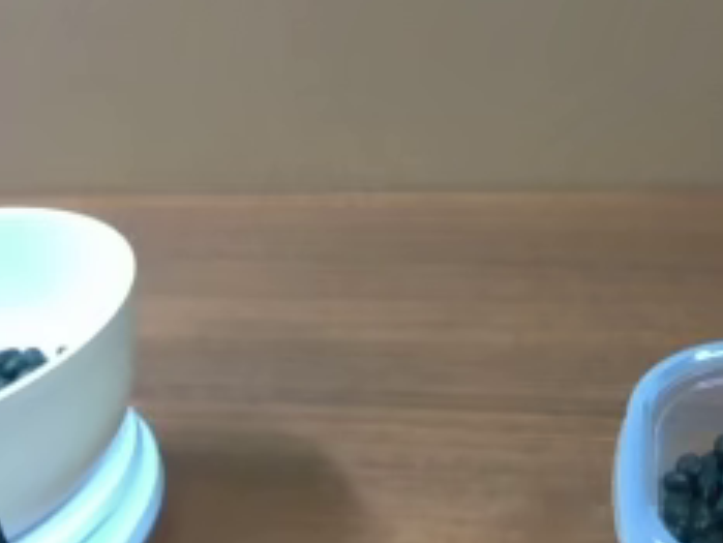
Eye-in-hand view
Which of the point at (35, 395) or the point at (588, 532) is the shorter distance from the camera?

point at (35, 395)

Depth estimate for the point at (349, 159), please. [cm] Number only.

65.4

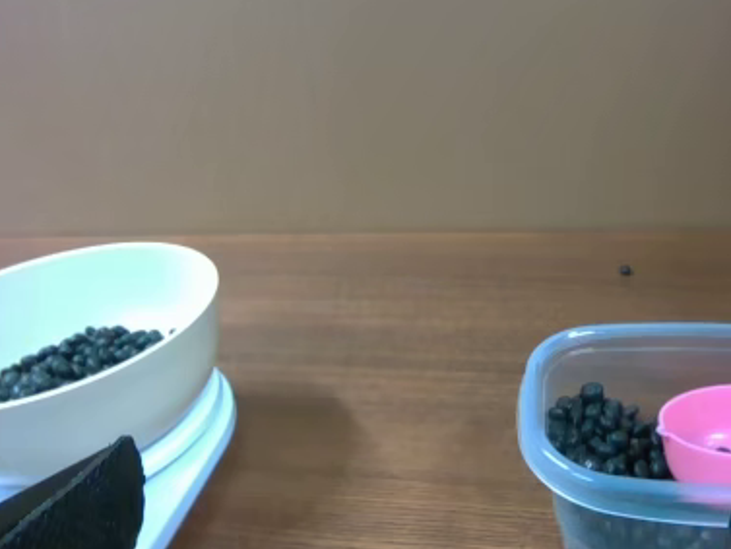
Which of the point at (456, 468) or the point at (307, 53) is the shorter distance from the camera?

point at (456, 468)

Depth estimate for the point at (689, 16), please. [cm] Number only.

49.0

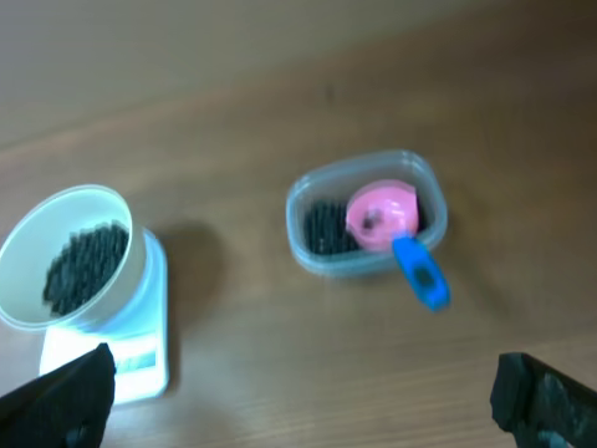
Which of the point at (300, 55) or the point at (234, 366) is the shorter distance from the camera?

point at (234, 366)

Depth estimate for the point at (381, 340), please. [cm] Number only.

41.7

